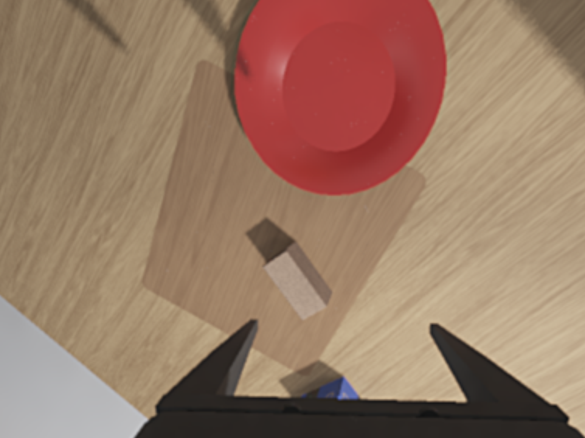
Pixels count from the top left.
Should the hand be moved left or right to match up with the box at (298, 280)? left
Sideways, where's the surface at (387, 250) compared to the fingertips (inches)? right: 2.1 in
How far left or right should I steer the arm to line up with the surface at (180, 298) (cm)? left: 18.2 cm
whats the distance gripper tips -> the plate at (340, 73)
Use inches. 8.8 in
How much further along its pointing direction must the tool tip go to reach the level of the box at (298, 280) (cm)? 16.0 cm
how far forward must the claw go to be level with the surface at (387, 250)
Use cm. 17.6 cm
